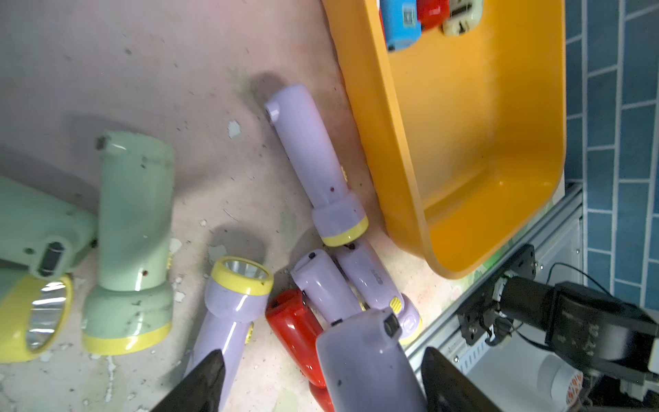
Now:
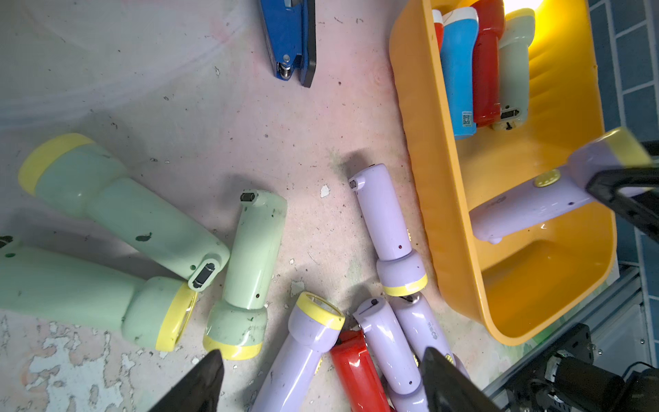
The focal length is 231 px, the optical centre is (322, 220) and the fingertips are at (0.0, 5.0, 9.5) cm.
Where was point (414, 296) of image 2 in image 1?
[355, 243]
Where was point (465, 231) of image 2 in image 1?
[404, 163]
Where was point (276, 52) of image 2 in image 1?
out of view
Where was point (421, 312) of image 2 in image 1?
[364, 259]
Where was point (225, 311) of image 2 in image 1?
[98, 299]
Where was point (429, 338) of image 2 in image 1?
[374, 283]
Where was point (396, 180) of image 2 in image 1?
[328, 108]
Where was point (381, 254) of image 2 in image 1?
[313, 201]
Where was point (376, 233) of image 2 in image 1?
[304, 176]
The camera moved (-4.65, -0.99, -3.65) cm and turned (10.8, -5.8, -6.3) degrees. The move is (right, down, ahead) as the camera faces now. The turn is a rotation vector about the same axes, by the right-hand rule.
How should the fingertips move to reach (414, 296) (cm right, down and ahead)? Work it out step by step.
In image 1: (355, 243)
Lens distortion: small
Corrected for the turn = (355, 243) rotated by (-10.8, 5.8, 6.3) degrees = (376, 294)
Disparity in x = 376 - 414 = -38 px
Pixels from centre = 376 - 322 = 54 px
Depth = (focal length · move right - pixels from centre · move ahead) / disparity = (231 · (-4.65) - 54 · (-3.65)) / (-38) = (-1074.15 - (-197.1)) / (-38) = -877.05 / (-38) = 23.1 cm
Right of the camera ≈ 9.2 cm
Down from the camera ≈ 7.1 cm
Offset = (right, down, depth) - fingertips = (9.2, 7.1, 23.1) - (0.0, 5.0, 9.5) = (9.2, 2.1, 13.6) cm
Between the fingers? no
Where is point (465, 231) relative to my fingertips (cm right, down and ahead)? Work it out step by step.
In image 1: (404, 163)
Lens distortion: small
Corrected for the turn = (404, 163) rotated by (-10.8, 5.8, 6.3) degrees = (433, 217)
Disparity in x = 433 - 465 = -32 px
Pixels from centre = 433 - 322 = 111 px
Depth = (focal length · move right - pixels from centre · move ahead) / disparity = (231 · (-4.65) - 111 · (-3.65)) / (-32) = (-1074.15 - (-405.15)) / (-32) = -669 / (-32) = 20.9 cm
Right of the camera ≈ 13.1 cm
Down from the camera ≈ 0.9 cm
Offset = (right, down, depth) - fingertips = (13.1, 0.9, 20.9) - (0.0, 5.0, 9.5) = (13.1, -4.1, 11.4) cm
Between the fingers? no
